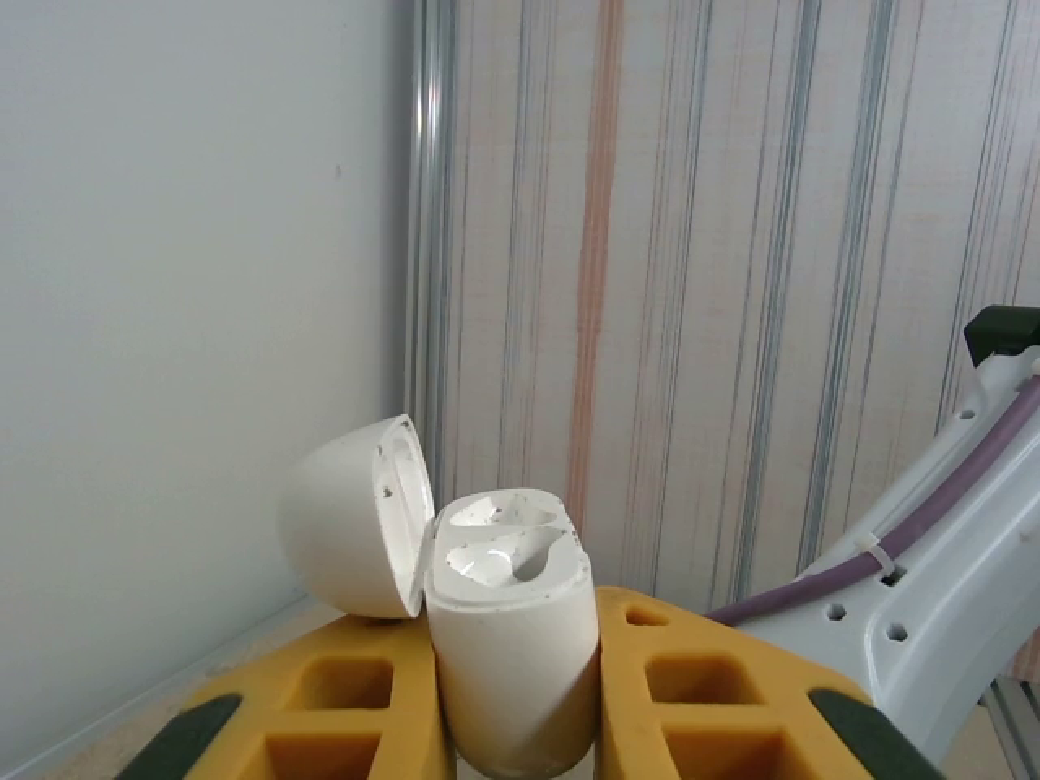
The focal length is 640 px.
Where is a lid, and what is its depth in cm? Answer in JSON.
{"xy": [355, 512], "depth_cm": 7.3}
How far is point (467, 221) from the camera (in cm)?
89.5
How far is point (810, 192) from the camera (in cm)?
70.9
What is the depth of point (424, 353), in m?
0.94
